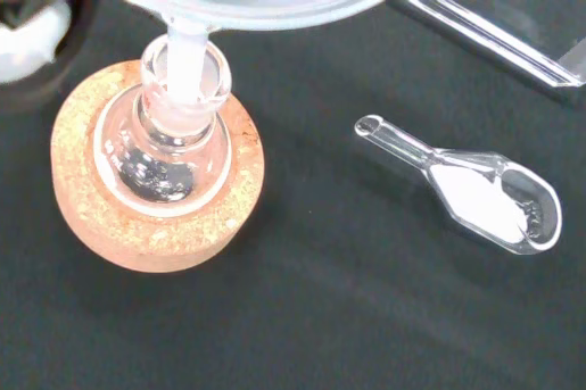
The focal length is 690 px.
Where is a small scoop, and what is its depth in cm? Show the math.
Location: (488, 192)
Opposite edges: (356, 123), (560, 232)
Apparent size = sqrt((560 - 356)**2 + (232 - 123)**2) = 231 px
Real size ~ 10.8 cm
Distance from the camera = focal length * real size / apparent size = 690 * 10.8 / 231 = 32.3 cm
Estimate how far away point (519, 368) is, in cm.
32.2
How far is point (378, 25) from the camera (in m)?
0.344
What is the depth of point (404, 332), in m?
0.309
